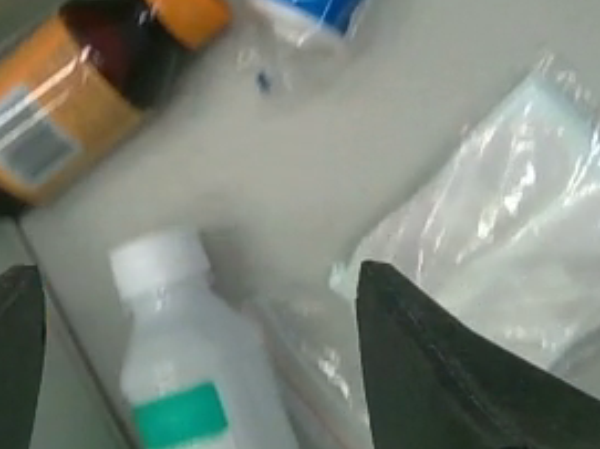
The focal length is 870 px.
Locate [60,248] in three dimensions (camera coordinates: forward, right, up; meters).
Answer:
(0.303, -0.085, -0.008)

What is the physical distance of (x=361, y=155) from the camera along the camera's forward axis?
0.28 metres

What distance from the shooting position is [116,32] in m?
0.25

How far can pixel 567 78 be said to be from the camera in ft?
0.85

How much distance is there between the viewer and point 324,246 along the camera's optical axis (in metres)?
0.28

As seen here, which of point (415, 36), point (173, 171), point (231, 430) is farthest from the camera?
point (173, 171)

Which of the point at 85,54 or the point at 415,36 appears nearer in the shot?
the point at 85,54

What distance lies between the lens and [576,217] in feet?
0.83

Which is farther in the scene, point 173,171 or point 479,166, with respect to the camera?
point 173,171

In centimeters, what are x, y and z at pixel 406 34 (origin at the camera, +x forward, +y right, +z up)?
(27.1, 3.3, 5.9)

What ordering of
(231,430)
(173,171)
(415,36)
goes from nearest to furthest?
(231,430)
(415,36)
(173,171)

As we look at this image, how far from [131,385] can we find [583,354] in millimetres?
131

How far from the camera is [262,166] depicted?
283 millimetres

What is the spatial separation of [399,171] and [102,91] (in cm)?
9.4

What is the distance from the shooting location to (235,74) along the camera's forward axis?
0.28 m

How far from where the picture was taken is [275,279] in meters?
0.29

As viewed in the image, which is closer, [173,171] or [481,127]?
[481,127]

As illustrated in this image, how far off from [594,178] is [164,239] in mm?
124

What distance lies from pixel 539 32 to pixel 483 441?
0.681 feet

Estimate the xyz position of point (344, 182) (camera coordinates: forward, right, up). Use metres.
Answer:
(0.276, 0.014, 0.014)

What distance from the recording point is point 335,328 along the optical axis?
287mm

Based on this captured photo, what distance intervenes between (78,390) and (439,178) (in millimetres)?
136

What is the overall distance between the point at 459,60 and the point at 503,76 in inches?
0.55
